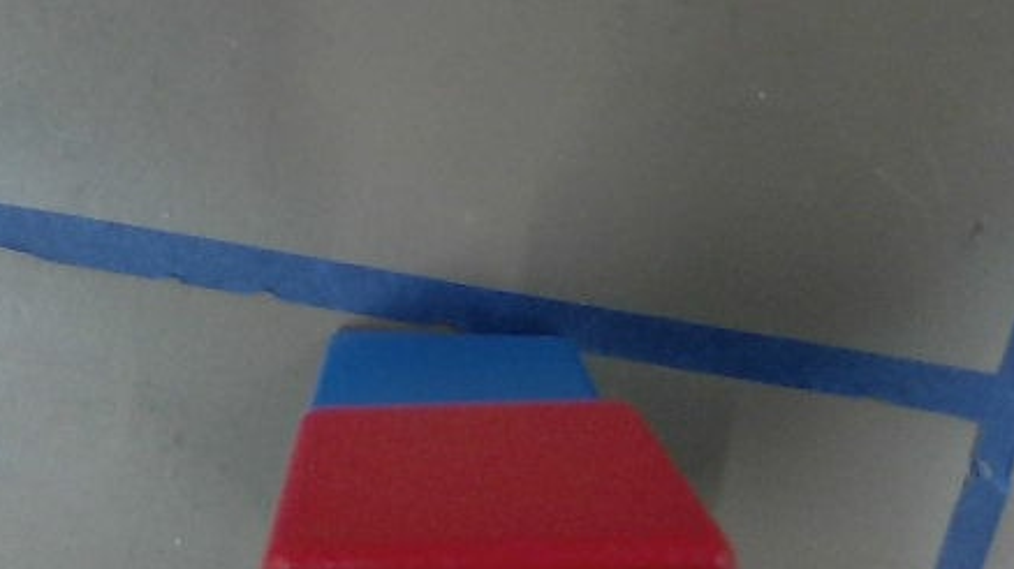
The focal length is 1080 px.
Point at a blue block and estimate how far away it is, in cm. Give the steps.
Pixel: (373, 366)
Edges: (321, 370), (580, 362)
Apparent size = sqrt((580 - 321)**2 + (370 - 362)**2) = 259 px
Physical size ~ 4.7 cm
Distance from the camera = focal length * physical size / apparent size = 1080 * 4.7 / 259 = 19.6 cm
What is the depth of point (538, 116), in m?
0.202
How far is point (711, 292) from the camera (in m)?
0.209
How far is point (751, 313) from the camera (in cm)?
21.0
